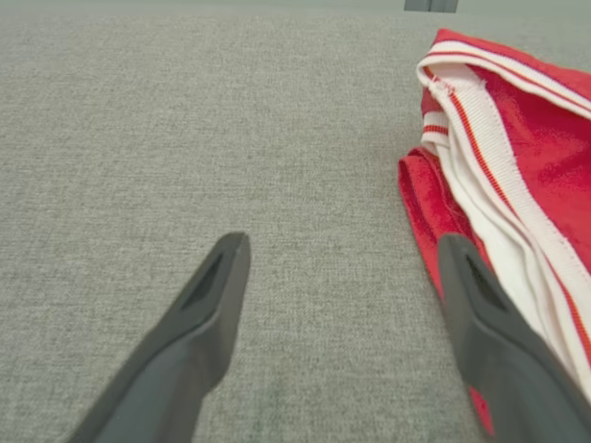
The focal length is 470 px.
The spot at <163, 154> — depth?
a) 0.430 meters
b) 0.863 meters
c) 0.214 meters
c) 0.214 meters
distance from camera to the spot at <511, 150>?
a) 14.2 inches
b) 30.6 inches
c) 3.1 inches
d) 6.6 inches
d) 6.6 inches
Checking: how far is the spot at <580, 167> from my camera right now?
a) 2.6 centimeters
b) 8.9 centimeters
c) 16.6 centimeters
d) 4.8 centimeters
c) 16.6 centimeters
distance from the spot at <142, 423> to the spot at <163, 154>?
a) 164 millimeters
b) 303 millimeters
a) 164 millimeters
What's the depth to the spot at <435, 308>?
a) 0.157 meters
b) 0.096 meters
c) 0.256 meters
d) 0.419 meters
a) 0.157 meters
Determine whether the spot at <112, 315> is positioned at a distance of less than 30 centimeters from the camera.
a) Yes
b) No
a) Yes
